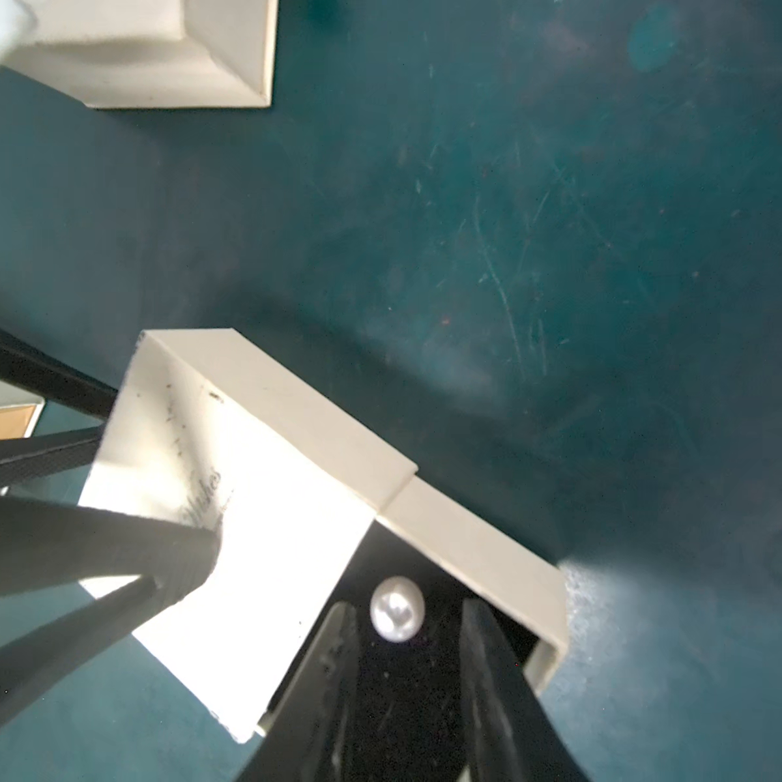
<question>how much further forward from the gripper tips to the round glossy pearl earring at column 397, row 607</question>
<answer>Estimated 8 mm.</answer>
